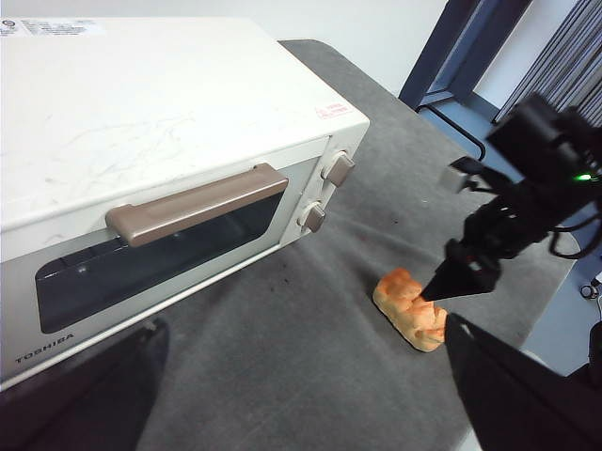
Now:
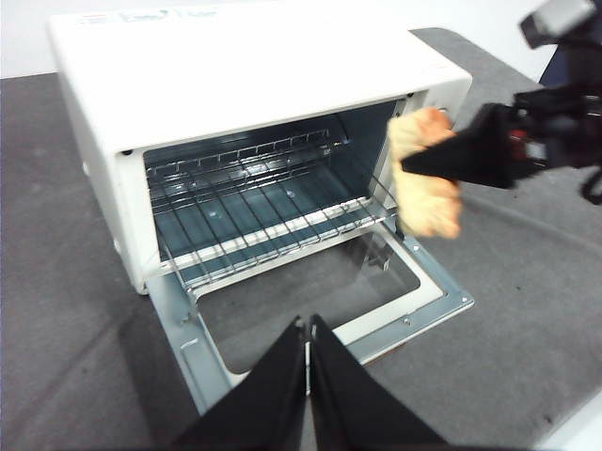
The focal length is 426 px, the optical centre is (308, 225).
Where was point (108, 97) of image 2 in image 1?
out of view
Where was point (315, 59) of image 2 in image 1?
[211, 98]
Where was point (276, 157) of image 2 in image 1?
hidden
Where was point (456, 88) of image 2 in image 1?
[356, 132]
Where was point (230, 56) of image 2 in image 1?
[106, 92]
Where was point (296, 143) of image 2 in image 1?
hidden
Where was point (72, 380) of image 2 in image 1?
out of view
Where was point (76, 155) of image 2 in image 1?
out of view
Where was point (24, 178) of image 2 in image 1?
out of view
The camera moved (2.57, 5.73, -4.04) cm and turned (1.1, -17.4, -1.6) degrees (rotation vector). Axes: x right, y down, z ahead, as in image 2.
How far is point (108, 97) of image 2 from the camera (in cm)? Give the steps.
Match in image 1: out of view, so can't triangulate
Depth: about 31.0 cm
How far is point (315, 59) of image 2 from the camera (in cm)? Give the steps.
Match in image 1: (211, 98)
Lens distortion: small
Without the rotation = (211, 98) rotated by (-1.1, 17.4, 1.6) degrees = (346, 109)
Disparity in y = 109 - 59 = 50 px
Pixels from centre = 109 - 225 = -116 px
Depth = (focal length * move down - pixels from centre * move ahead) / disparity = (426 * 5.73 - (-116) * (-4.04)) / 50 = (2440.98 - 468.64) / 50 = 1972.34 / 50 = 39.4 cm
